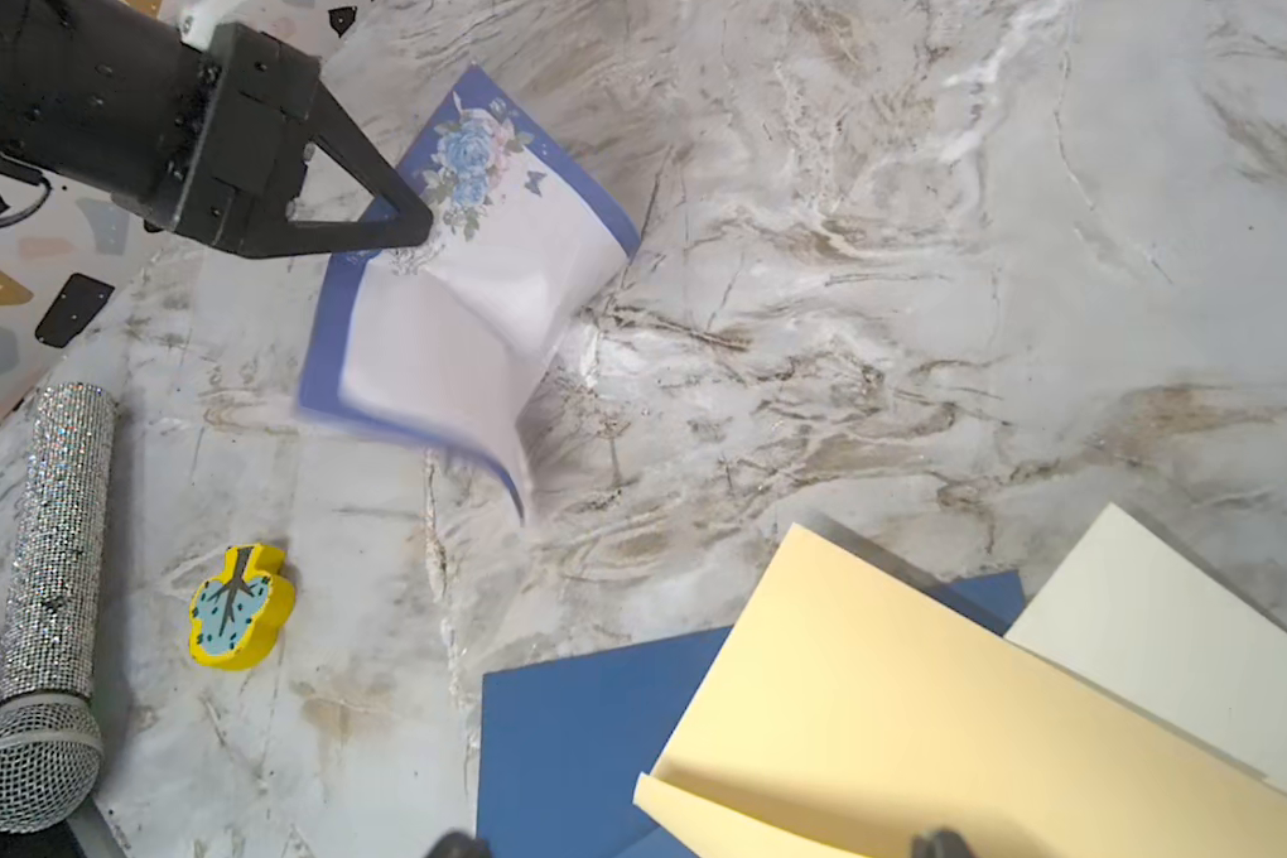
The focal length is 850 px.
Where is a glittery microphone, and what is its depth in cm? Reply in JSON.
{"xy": [28, 766], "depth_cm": 36.9}
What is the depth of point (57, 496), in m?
0.45
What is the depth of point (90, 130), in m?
0.26
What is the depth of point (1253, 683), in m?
0.27
